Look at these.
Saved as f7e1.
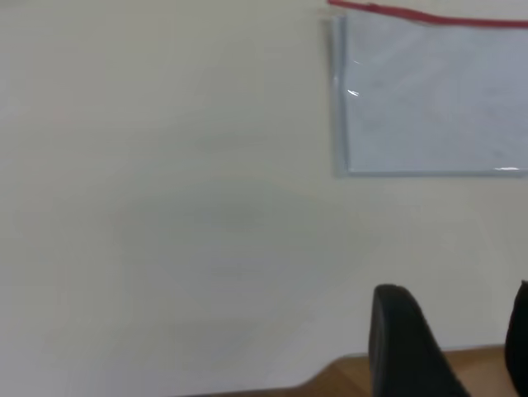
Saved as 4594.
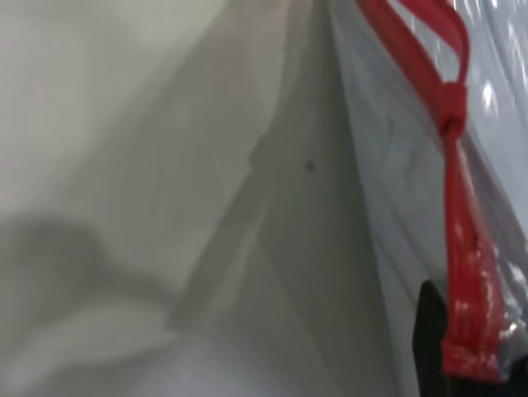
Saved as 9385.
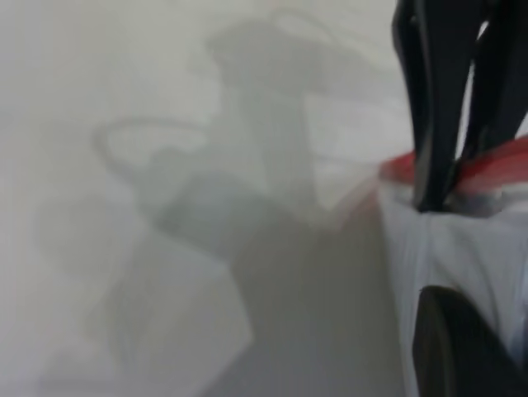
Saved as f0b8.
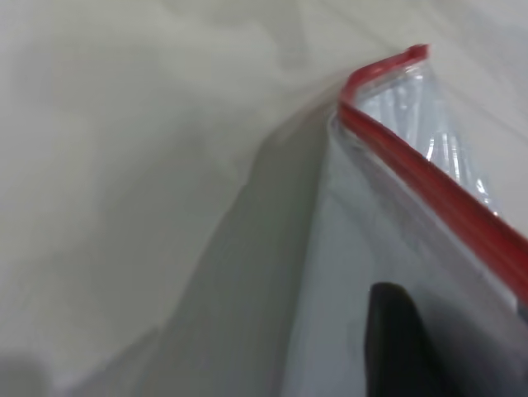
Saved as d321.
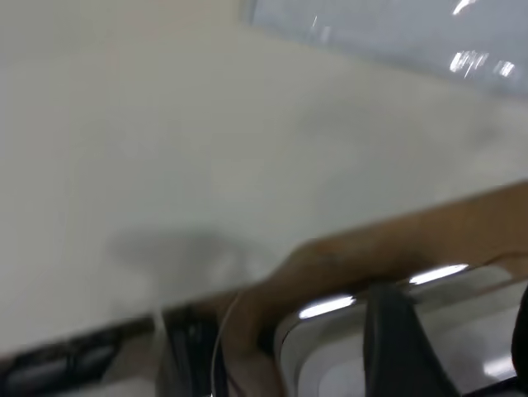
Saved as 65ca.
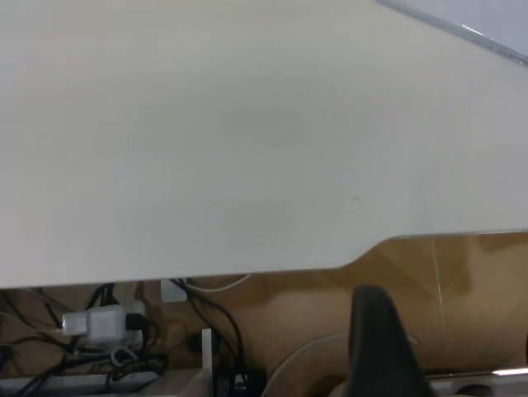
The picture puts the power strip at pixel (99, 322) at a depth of 1141 mm.
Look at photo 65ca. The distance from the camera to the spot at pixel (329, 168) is 463 mm.
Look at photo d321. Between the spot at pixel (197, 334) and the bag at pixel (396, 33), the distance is 987 mm.
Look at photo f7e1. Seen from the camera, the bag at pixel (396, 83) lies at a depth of 611 mm.
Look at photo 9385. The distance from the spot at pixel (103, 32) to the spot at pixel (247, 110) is 95 mm.
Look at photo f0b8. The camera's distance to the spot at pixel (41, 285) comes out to 178 mm.
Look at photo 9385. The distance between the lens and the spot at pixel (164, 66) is 308 mm.
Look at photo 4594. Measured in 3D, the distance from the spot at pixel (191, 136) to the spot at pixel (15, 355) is 77 mm.
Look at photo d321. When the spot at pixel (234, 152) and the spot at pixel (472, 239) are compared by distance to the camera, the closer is the spot at pixel (234, 152).
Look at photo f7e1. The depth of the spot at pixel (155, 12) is 626 mm.
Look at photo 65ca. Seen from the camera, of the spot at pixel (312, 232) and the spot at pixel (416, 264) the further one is the spot at pixel (416, 264).
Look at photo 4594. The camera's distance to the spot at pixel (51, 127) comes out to 132 mm.
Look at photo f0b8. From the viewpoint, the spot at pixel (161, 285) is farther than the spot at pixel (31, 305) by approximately 28 mm.
